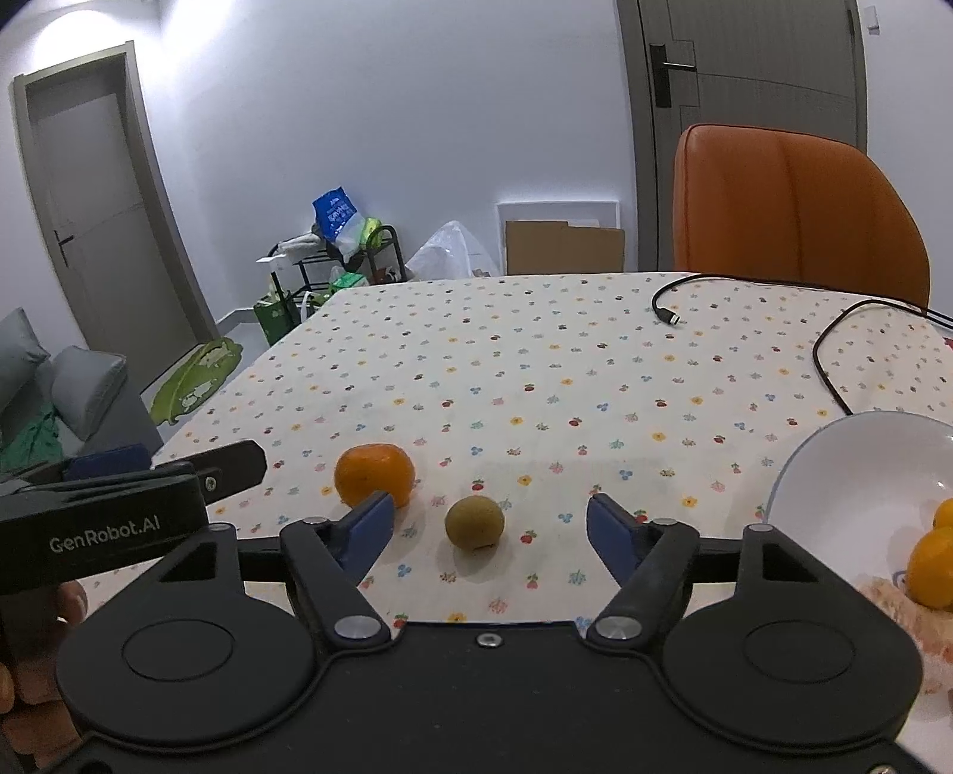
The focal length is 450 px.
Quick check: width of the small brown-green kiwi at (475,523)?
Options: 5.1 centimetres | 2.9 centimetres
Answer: 2.9 centimetres
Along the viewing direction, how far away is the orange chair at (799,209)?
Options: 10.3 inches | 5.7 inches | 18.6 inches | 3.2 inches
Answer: 18.6 inches
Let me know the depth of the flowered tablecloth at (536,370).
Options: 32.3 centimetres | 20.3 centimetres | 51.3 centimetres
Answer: 32.3 centimetres
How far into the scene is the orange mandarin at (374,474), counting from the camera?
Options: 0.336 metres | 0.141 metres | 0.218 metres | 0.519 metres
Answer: 0.218 metres
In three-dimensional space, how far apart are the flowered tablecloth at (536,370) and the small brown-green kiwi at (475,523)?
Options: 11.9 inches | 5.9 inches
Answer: 5.9 inches
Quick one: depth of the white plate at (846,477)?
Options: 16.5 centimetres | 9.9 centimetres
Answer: 16.5 centimetres
